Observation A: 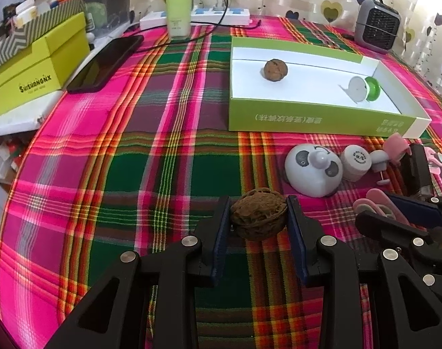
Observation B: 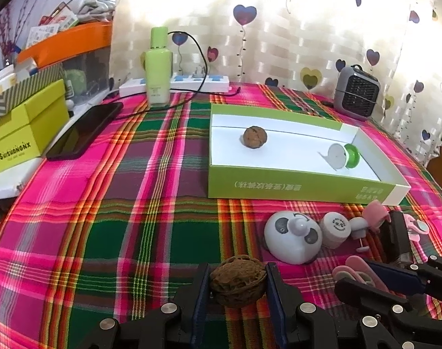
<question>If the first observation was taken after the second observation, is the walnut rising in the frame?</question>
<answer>yes</answer>
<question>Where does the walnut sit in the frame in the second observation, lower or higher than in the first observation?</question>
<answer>lower</answer>
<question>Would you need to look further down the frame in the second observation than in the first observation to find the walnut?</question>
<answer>yes</answer>
